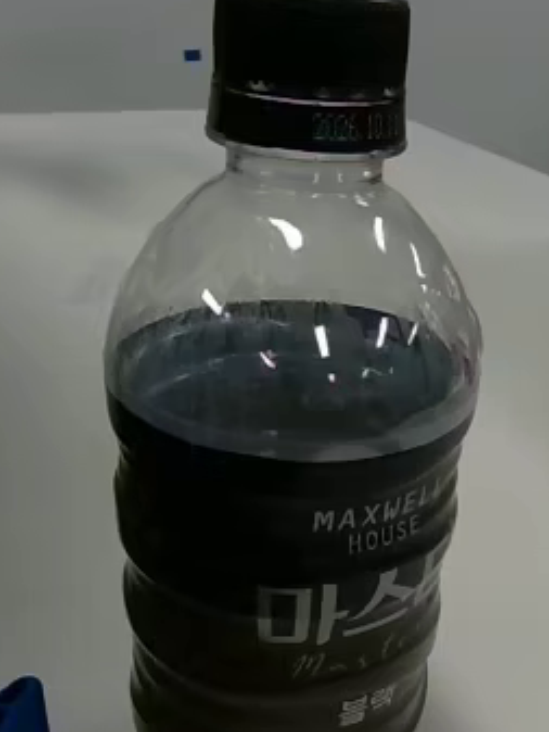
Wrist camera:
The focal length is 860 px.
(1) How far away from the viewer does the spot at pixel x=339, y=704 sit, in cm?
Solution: About 15.6 centimeters from the camera.
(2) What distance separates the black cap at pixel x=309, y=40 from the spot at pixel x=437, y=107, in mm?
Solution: About 1772 millimeters, straight-line.
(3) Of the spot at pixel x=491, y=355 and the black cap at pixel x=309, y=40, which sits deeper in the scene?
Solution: That would be the spot at pixel x=491, y=355.
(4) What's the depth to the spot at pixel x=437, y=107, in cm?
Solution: The spot at pixel x=437, y=107 sits about 179.2 centimeters away.
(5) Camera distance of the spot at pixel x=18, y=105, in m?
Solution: That's 1.503 meters.
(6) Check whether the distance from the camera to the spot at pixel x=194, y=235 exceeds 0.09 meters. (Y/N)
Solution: Y
